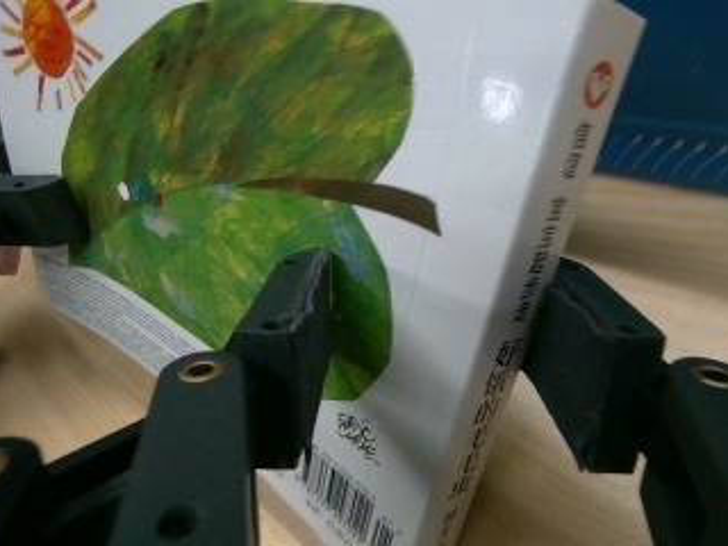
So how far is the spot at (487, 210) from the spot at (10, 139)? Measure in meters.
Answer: approximately 0.183m
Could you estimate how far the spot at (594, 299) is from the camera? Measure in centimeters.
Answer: approximately 7.6cm
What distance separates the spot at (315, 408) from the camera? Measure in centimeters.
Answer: approximately 8.0cm
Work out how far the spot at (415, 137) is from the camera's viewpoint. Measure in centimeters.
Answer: approximately 8.0cm
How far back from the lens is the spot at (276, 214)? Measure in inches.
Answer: approximately 4.0in
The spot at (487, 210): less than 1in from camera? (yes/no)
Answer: no
